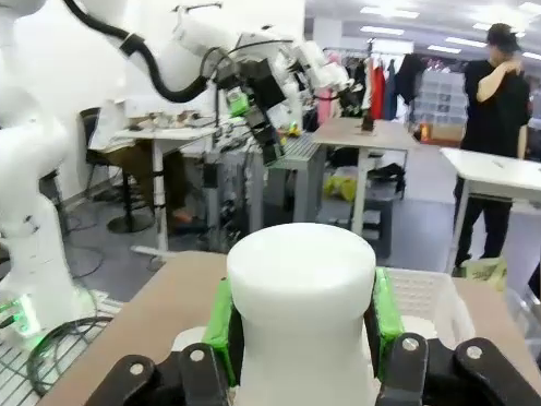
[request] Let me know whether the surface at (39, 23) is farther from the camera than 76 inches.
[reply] yep
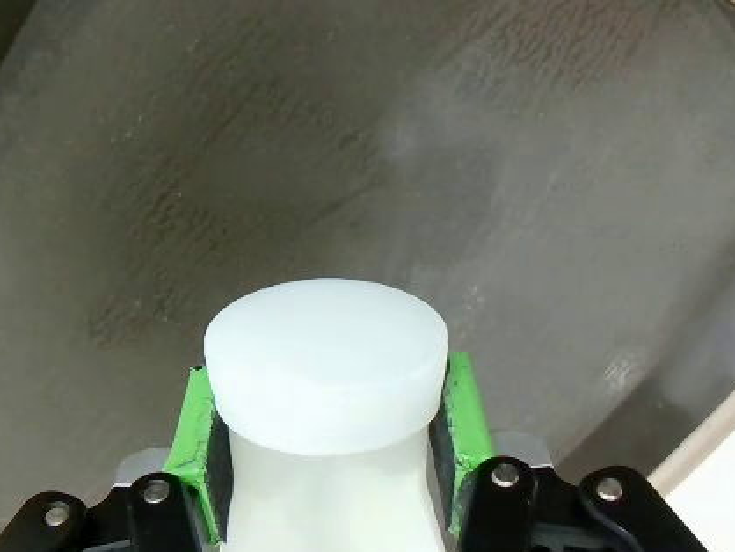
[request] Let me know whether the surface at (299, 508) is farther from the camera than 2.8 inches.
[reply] yep
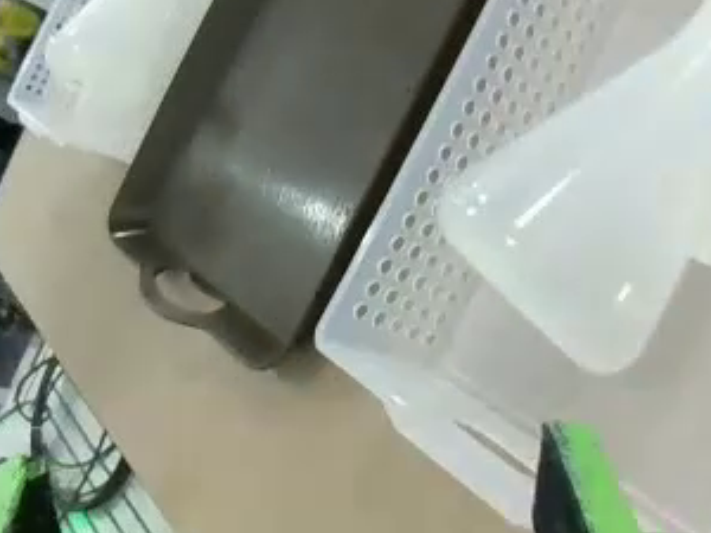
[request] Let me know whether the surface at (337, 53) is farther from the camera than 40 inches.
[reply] nope
